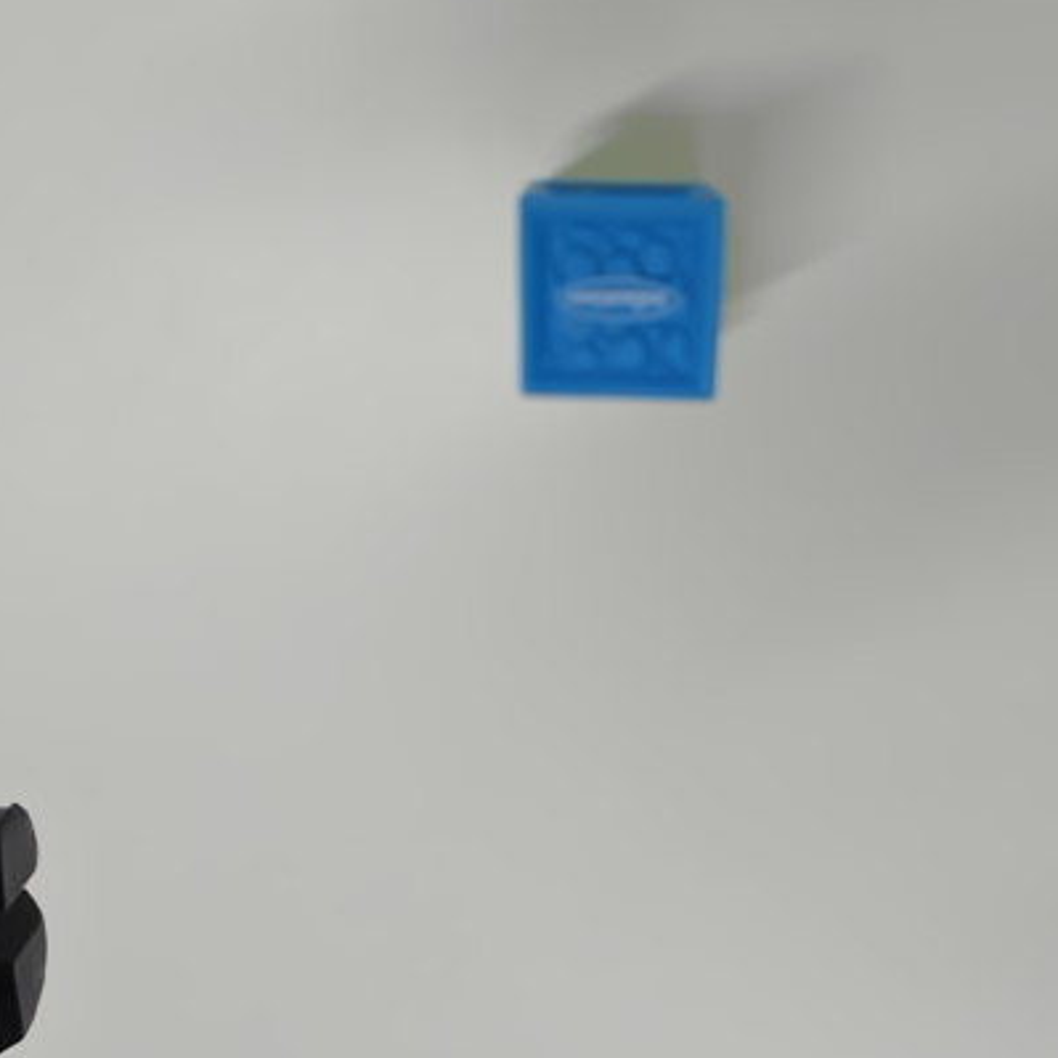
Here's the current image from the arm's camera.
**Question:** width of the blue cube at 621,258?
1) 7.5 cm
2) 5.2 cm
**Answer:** 2

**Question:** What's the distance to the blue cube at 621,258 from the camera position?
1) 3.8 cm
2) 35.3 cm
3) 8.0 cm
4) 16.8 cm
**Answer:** 2

